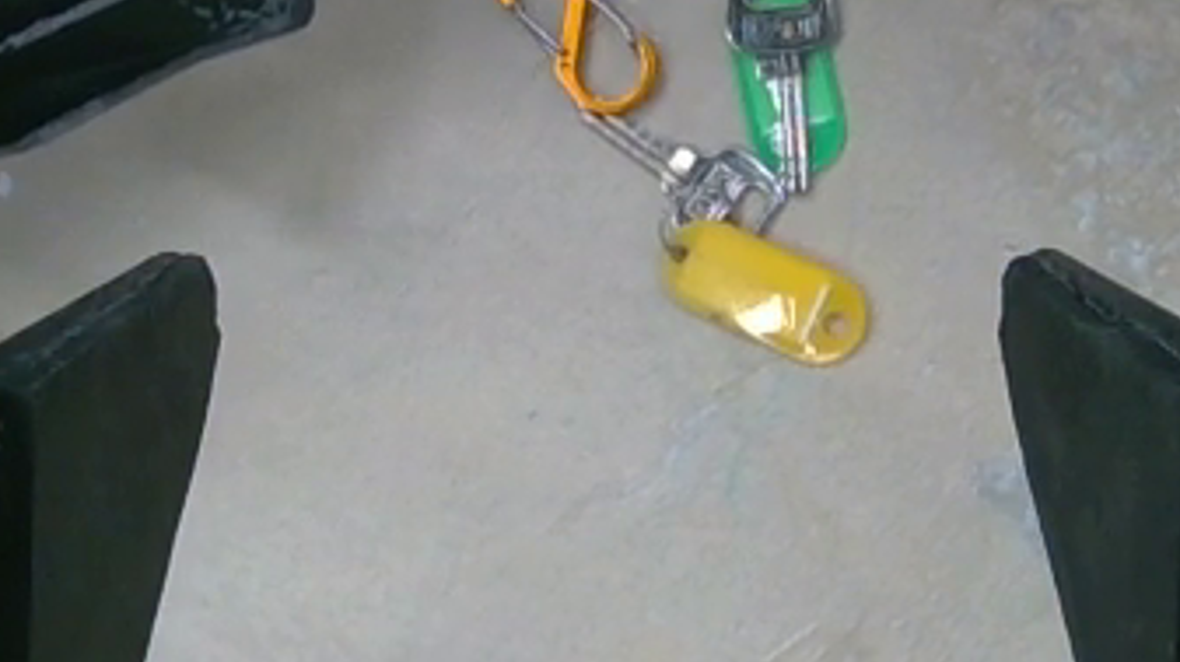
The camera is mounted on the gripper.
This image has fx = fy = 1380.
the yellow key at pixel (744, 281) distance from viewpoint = 317 mm
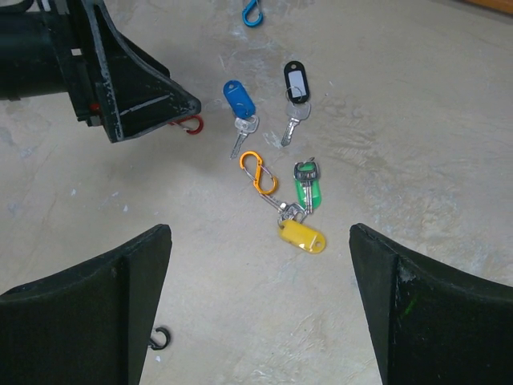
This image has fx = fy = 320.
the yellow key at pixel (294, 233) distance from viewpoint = 314 mm
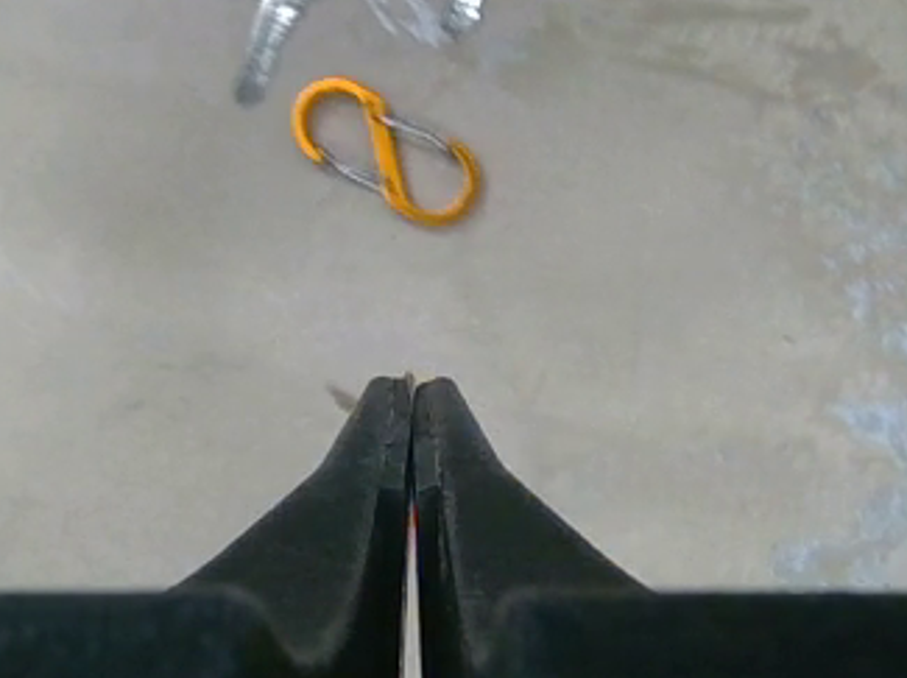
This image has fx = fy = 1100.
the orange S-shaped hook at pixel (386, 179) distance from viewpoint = 276 mm
